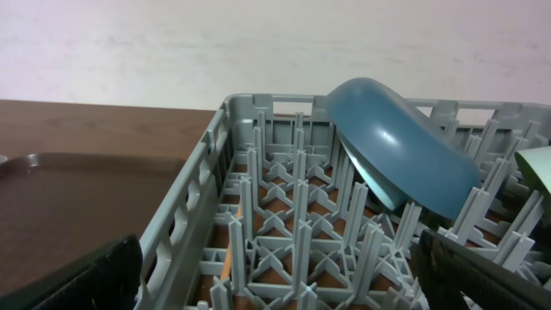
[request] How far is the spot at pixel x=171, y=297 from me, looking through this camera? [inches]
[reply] 8.2 inches.
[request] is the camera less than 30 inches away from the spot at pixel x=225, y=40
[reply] Yes.
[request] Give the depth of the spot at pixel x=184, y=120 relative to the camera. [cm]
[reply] 58.1 centimeters.
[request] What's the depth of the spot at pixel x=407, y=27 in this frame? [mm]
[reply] 506 millimeters.
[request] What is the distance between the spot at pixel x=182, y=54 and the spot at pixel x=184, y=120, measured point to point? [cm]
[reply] 13.4 centimeters.
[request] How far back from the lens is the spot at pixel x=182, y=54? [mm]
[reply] 571 millimeters.
